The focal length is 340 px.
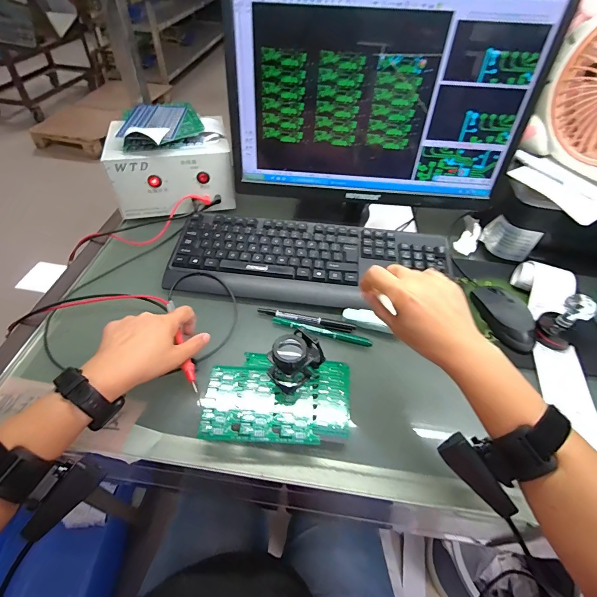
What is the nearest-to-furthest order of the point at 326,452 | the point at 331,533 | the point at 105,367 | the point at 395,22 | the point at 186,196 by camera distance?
the point at 105,367 < the point at 326,452 < the point at 331,533 < the point at 186,196 < the point at 395,22

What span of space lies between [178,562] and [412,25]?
1312 mm

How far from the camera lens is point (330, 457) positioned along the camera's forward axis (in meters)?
0.38

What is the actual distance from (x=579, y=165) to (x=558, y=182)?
2.10 inches

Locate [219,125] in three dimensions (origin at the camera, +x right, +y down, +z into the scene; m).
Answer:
(-0.144, -0.313, 0.623)

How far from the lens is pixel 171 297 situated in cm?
50.1

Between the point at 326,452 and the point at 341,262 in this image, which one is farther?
the point at 341,262

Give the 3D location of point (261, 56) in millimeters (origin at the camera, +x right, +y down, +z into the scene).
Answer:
(-51, -332, 474)

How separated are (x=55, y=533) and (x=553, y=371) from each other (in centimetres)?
114.8

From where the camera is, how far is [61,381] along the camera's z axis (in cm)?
32.3

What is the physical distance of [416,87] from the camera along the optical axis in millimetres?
483

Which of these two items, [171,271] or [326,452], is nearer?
[326,452]

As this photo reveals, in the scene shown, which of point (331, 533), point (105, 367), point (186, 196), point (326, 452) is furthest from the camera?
point (186, 196)

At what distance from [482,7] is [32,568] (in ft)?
4.55

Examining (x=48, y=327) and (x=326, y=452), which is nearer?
(x=326, y=452)

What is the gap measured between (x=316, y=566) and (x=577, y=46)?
82.1 cm

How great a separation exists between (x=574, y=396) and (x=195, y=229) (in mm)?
573

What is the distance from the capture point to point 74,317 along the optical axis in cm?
48.5

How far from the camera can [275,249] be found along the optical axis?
541 mm

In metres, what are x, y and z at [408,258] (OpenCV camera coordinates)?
(0.171, -0.062, 0.539)

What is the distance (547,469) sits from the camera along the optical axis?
0.27m

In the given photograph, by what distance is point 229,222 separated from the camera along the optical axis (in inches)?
22.69

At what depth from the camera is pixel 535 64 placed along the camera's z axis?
45.8cm
